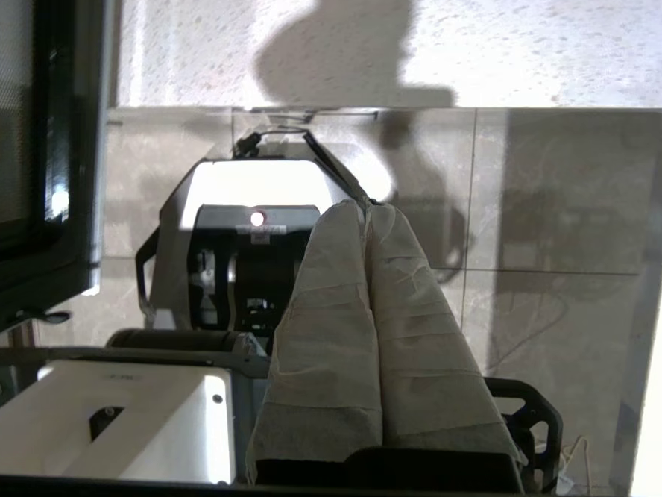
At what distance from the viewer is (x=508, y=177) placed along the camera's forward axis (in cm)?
111.4

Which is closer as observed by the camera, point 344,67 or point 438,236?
point 344,67

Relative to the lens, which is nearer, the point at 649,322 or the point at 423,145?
the point at 649,322

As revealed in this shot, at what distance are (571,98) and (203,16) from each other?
29.1 centimetres

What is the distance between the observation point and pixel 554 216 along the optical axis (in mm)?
1137

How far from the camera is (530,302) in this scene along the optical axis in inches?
47.05

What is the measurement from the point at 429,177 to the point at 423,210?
0.08 meters

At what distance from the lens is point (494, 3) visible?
35.6 centimetres

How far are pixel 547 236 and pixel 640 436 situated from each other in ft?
2.57

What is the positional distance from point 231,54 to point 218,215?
0.61 metres

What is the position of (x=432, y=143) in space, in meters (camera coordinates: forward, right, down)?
(1.101, 0.228, -0.239)

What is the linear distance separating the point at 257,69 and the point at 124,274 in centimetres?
102.1

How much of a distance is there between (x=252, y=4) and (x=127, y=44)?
105mm

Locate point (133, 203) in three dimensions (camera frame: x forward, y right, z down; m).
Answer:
(1.173, -0.494, -0.112)

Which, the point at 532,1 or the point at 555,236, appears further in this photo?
the point at 555,236

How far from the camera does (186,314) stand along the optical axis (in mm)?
1050

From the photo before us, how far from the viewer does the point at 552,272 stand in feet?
3.84

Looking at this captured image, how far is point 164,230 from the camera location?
0.99 metres

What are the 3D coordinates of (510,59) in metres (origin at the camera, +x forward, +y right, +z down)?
(0.364, 0.135, -0.143)

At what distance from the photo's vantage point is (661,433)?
422 millimetres

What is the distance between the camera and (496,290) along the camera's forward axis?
1.18 meters
